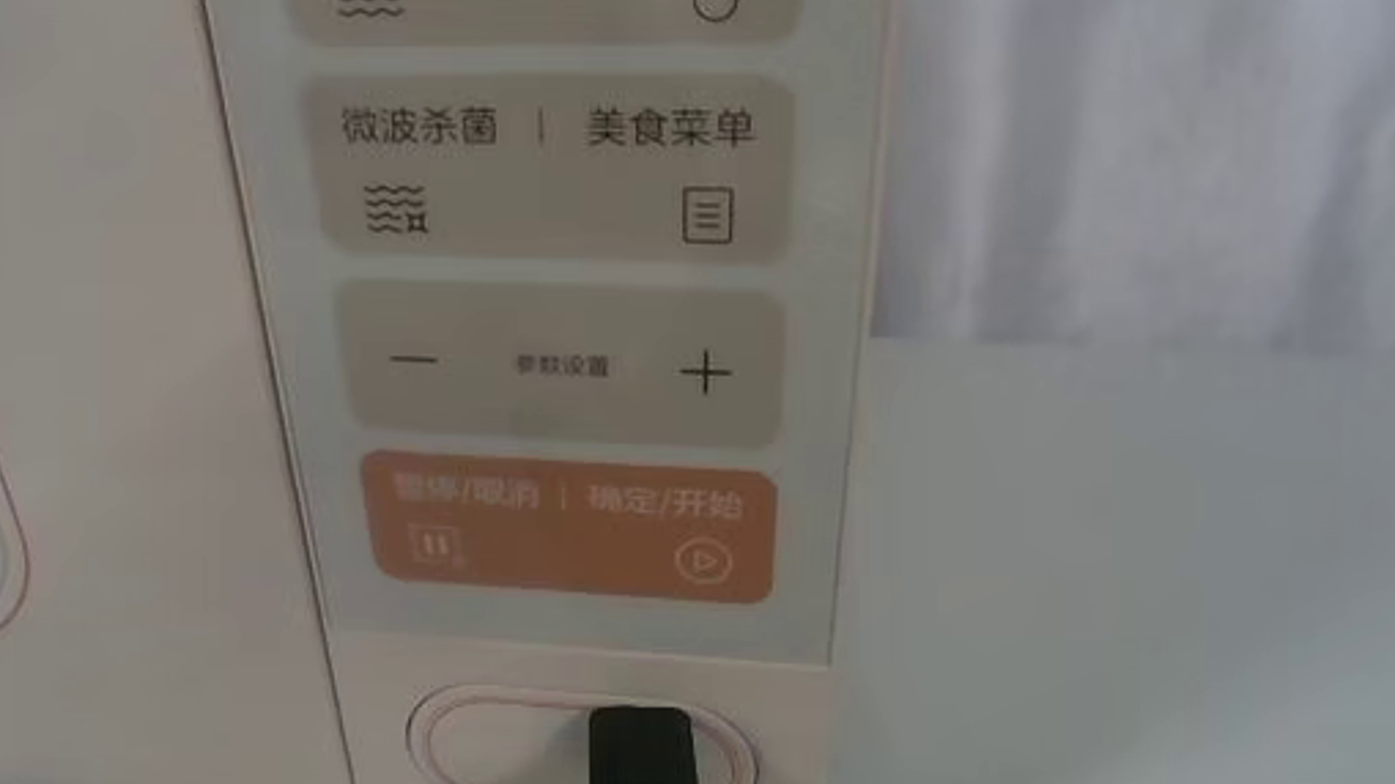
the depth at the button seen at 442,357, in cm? 14.3 cm.
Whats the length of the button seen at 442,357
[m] 0.058 m.
